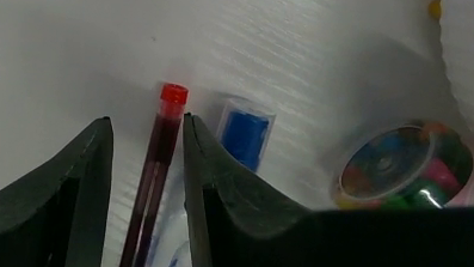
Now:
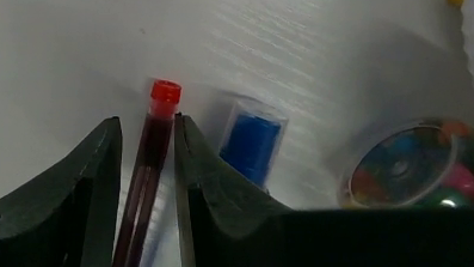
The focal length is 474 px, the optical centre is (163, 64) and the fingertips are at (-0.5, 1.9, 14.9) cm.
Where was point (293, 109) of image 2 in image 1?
[289, 111]
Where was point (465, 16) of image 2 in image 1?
[443, 27]
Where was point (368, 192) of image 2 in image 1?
[356, 185]
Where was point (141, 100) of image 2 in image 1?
[150, 101]
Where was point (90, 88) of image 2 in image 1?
[95, 91]
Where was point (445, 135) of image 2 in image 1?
[425, 134]
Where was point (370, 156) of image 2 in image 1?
[360, 153]
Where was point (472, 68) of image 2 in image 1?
[449, 75]
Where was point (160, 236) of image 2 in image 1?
[163, 226]
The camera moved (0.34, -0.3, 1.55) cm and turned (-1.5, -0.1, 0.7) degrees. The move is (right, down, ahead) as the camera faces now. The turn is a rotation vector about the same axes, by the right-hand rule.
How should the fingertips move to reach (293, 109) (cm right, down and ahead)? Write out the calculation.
Match in image 1: (289, 111)
Lens distortion: small
Without the rotation = (289, 111) rotated by (1.5, 0.1, -0.7) degrees = (290, 97)
Disparity in y = 97 - 109 = -12 px
Pixels from centre = 97 - 64 = 33 px
Depth = (focal length · move down - pixels from centre · move ahead) / disparity = (474 · (-0.3) - 33 · 1.55) / (-12) = (-142.2 - 51.15) / (-12) = -193.35 / (-12) = 16.1 cm
Right of the camera = (x - centre x) · depth / focal length = (293 - 163) · 16.1 / 474 = 4.4 cm
Down from the camera = (y - centre y) · depth / focal length = (109 - 64) · 16.1 / 474 = 1.5 cm
From the fingertips = (right, down, depth) - fingertips = (4.4, 1.5, 16.1) - (-0.5, 1.9, 14.9) = (4.9, -0.4, 1.2) cm
If I closed now, would that point be between the fingertips? maybe
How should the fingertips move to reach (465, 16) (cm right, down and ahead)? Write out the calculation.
Match in image 1: (443, 27)
Lens distortion: small
Without the rotation = (443, 27) rotated by (1.5, 0.1, -0.7) degrees = (444, 11)
Disparity in x = 444 - 465 = -21 px
Pixels from centre = 444 - 163 = 281 px
Depth = (focal length · move right - pixels from centre · move ahead) / disparity = (474 · 0.34 - 281 · 1.55) / (-21) = (161.16 - 435.55) / (-21) = -274.39 / (-21) = 13.1 cm
Right of the camera ≈ 8.5 cm
Down from the camera ≈ -1.4 cm
From the fingertips = (right, down, depth) - fingertips = (8.5, -1.4, 13.1) - (-0.5, 1.9, 14.9) = (9.0, -3.3, -1.8) cm
If I closed now, would that point be between the fingertips? no
